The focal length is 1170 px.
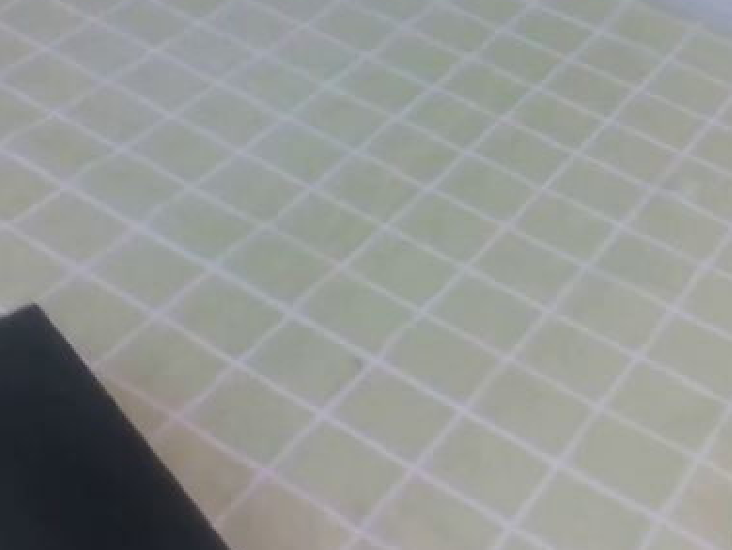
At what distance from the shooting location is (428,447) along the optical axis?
50.9 centimetres

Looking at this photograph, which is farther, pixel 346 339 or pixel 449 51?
pixel 449 51

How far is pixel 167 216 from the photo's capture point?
0.608 m

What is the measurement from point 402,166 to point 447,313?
0.372 ft

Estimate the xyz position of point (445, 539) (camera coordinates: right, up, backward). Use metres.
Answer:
(0.032, -0.108, -0.476)

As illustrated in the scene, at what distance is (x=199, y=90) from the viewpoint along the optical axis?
0.688m

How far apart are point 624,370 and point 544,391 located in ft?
0.141

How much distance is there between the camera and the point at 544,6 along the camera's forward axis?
0.778 m

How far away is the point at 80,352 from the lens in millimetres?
537

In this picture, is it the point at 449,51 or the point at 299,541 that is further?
the point at 449,51

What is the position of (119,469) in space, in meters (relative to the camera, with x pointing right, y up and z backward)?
(-0.092, -0.073, -0.441)

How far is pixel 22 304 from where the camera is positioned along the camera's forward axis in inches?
21.95

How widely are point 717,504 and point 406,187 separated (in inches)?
9.38

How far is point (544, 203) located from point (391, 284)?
0.358 ft

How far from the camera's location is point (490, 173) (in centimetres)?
65.2

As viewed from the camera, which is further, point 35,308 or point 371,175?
point 371,175

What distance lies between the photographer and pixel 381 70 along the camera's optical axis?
0.714 meters

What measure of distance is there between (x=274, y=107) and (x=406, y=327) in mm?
184

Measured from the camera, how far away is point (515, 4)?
77.7cm

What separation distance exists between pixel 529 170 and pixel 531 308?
4.29 inches

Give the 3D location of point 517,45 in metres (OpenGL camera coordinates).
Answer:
(0.095, 0.144, -0.744)
